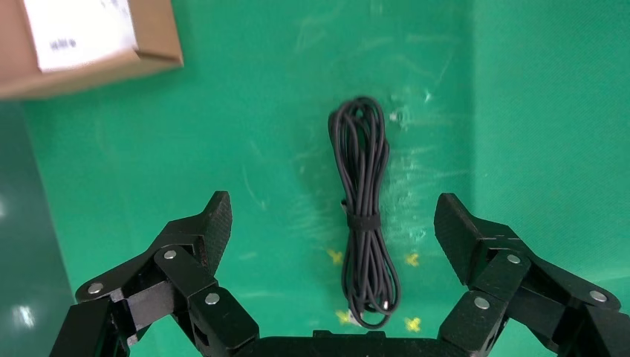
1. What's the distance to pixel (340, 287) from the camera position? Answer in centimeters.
29.0 cm
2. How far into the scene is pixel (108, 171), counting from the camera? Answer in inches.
12.7 in
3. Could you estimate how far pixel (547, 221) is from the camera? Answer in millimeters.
234 mm
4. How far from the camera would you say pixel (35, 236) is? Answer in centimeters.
37.4 cm
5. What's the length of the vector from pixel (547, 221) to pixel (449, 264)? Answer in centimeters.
7.7 cm
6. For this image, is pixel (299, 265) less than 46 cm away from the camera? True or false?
true
